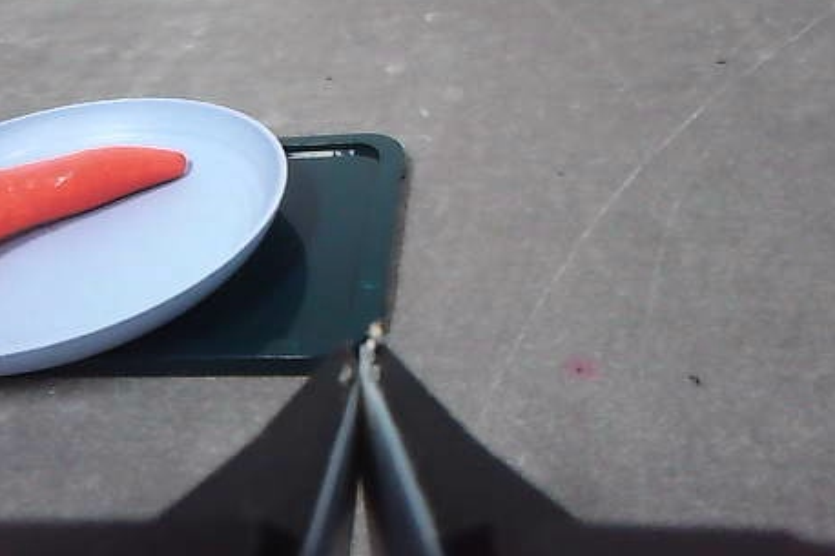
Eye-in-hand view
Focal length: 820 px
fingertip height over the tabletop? The drop is 4.8 inches.
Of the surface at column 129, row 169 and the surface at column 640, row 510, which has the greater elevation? It's the surface at column 129, row 169.
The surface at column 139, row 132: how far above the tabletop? It's 0.8 inches up.
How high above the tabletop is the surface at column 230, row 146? It's 0.8 inches up.
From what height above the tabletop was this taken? The camera is at 8.5 inches.
